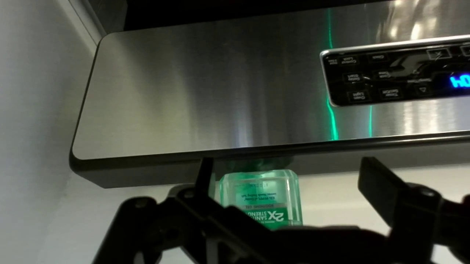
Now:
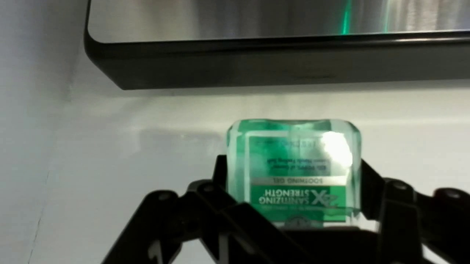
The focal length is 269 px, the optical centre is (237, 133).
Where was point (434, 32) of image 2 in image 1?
[344, 140]
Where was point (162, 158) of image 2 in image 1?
hidden
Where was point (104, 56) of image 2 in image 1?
[87, 168]
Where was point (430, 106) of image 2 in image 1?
hidden
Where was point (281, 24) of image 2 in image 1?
[222, 139]
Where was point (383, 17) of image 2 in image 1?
[303, 130]
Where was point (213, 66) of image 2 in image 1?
[173, 172]
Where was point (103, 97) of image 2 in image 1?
[96, 190]
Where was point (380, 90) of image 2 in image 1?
[336, 175]
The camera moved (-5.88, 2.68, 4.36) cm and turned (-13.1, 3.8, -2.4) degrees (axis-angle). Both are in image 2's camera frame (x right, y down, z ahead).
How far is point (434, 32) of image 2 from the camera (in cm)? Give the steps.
Match in image 1: (344, 140)
Lens distortion: small
With the camera's turn undone = (344, 140) rotated by (13.1, -3.8, 2.4) degrees = (326, 82)
Parallax in x = 326 - 434 = -108 px
Pixels from centre = 326 - 237 = 89 px
Depth = (focal length × move right - pixels from centre × move ahead) / parallax = (269 × (-5.88) - 89 × 4.36) / (-108) = (-1581.72 - 388.04) / (-108) = -1969.76 / (-108) = 18.2 cm
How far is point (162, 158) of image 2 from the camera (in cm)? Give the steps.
Match in image 1: hidden, so can't triangulate
Estimated depth ≈ 28.7 cm
